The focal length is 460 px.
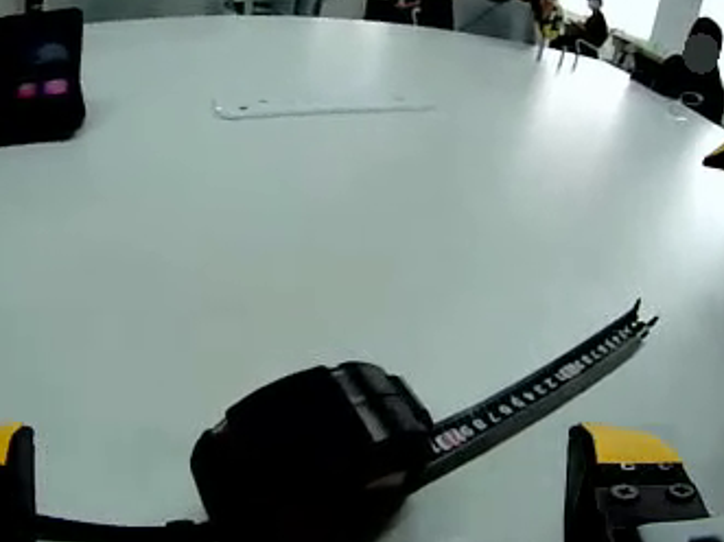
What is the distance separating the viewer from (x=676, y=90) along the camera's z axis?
1545 millimetres

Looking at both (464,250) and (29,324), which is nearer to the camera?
(29,324)

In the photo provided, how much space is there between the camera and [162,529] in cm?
16.0

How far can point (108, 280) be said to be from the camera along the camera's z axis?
0.267 m

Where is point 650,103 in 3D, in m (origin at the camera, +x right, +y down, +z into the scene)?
(0.993, -0.525, 1.265)

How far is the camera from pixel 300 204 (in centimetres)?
38.1

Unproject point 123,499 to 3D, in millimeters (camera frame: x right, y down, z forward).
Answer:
(-103, 107, 171)

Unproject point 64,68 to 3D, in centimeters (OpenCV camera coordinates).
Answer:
(-30.3, -20.2, 36.8)

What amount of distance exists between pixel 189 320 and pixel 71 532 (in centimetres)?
14.6

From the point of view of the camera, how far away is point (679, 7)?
375.4 cm

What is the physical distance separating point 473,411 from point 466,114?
534 millimetres

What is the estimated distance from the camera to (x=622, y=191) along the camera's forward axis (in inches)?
22.07

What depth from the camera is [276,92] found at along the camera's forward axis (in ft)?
1.896

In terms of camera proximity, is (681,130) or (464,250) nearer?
(464,250)

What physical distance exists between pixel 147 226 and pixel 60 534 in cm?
23.4

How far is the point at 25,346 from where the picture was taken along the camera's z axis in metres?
0.213

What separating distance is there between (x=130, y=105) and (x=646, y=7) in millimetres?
5962

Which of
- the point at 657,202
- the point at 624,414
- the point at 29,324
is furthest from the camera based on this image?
the point at 657,202

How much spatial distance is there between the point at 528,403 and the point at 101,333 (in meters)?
0.247

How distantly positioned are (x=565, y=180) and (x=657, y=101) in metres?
1.286

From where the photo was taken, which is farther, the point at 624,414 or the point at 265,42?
the point at 265,42

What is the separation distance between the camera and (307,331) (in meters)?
0.276

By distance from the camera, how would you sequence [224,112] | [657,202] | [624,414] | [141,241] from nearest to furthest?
[624,414], [141,241], [224,112], [657,202]
